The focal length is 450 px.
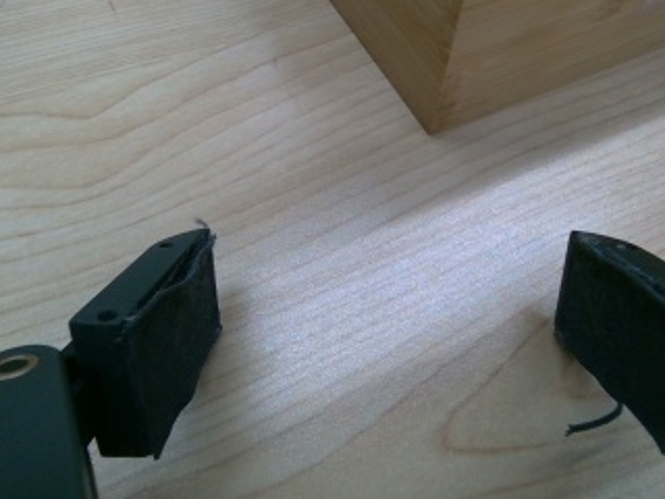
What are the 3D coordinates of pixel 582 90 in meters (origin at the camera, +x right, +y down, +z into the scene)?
(0.075, -0.047, 0.132)

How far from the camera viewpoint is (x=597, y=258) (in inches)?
3.03

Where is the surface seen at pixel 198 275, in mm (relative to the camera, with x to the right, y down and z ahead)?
(-24, 5, 81)

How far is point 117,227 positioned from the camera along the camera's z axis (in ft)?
0.377

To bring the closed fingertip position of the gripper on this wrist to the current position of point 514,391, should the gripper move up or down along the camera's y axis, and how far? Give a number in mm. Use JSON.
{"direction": "down", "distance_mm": 23}

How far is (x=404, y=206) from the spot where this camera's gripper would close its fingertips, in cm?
2.0

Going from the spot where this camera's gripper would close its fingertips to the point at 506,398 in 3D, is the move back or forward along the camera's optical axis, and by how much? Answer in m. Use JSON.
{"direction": "back", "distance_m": 0.019}

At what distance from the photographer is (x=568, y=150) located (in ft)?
0.402

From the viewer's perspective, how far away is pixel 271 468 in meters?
0.090

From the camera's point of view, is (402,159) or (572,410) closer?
(572,410)

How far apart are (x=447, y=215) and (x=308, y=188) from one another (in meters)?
0.037

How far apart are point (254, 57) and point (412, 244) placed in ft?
0.261

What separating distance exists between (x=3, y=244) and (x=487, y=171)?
0.125 m

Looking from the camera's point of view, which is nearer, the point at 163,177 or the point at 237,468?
the point at 237,468

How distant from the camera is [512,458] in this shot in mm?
90

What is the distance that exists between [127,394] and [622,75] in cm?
15.5

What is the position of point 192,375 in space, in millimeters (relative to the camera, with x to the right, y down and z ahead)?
(-24, 22, 79)

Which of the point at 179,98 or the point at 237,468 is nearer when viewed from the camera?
the point at 237,468

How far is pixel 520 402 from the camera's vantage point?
9.4 centimetres

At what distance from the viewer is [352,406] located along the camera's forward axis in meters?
0.095

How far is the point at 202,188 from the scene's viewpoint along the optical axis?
0.120 metres

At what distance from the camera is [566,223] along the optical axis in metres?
0.112

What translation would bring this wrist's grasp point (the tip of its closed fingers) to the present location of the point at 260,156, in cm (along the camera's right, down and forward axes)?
(-3.2, -3.3, 1.0)

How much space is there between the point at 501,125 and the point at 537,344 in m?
0.063

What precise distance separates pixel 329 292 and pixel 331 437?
3.2cm
